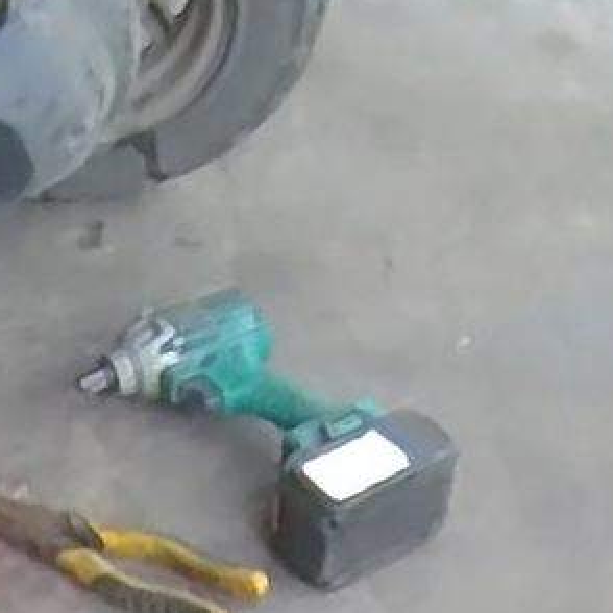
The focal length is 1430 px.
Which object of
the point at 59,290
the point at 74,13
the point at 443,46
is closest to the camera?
the point at 74,13

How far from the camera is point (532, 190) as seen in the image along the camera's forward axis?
4.089 feet

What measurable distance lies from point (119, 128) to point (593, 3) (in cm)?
71.1

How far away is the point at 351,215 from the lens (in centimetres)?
117.5

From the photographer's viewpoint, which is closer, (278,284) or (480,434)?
(480,434)

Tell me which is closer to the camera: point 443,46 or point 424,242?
point 424,242

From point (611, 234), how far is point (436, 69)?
264 mm

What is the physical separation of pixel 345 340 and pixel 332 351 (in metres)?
0.017

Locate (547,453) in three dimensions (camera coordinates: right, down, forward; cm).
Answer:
(16.8, 10.2, 100.0)

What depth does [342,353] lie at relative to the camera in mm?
1040

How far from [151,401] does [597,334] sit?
36.4 cm

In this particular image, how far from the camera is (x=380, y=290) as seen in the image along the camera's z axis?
1.108m

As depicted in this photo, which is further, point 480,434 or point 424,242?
point 424,242

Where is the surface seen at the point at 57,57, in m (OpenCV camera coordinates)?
(-0.159, -0.160, 0.907)

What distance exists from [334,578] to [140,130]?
408 mm

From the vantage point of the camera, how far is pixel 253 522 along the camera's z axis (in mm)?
897

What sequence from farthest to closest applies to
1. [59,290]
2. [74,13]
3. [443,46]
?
[443,46] > [59,290] > [74,13]

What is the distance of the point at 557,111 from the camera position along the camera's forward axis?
4.411 feet

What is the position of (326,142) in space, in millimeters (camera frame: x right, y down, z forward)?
(17, -144, 1248)

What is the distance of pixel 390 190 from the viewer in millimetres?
1204

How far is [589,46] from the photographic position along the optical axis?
4.846ft

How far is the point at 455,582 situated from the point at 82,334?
33.1 cm

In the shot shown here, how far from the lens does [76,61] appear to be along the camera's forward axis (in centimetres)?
91.6
